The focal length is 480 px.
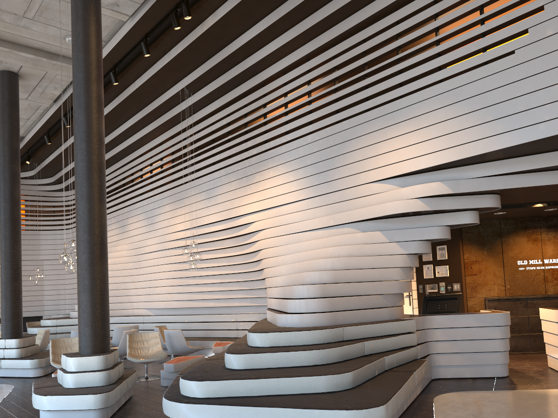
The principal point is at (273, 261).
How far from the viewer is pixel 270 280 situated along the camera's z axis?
843cm

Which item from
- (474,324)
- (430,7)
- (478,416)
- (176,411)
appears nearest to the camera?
(176,411)

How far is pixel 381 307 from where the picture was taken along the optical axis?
6730mm

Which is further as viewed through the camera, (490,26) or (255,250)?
(255,250)

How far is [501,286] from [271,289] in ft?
14.2

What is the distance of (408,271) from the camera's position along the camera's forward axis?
6.76 metres

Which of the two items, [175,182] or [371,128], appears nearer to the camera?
[371,128]

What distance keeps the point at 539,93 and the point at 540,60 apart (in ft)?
1.18

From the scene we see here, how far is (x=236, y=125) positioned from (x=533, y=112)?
18.8 ft

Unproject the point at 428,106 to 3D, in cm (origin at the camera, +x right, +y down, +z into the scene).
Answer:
(202, -200, 625)

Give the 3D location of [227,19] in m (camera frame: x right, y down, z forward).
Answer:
(-0.74, -3.88, 7.73)

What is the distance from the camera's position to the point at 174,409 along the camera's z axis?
180 inches

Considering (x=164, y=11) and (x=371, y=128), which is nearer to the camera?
(x=371, y=128)

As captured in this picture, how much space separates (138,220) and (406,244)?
8311 millimetres

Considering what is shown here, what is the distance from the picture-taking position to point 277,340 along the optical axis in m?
5.46

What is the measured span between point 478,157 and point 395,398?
3.22 metres

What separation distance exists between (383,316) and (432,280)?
3.44 metres

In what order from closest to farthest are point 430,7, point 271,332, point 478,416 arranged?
1. point 478,416
2. point 271,332
3. point 430,7

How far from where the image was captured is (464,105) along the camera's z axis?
19.3 feet

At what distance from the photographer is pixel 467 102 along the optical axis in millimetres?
5846

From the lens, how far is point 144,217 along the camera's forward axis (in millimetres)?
12605

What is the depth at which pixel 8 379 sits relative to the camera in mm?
8854

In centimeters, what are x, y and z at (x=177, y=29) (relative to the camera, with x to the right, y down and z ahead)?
(-165, -399, 827)
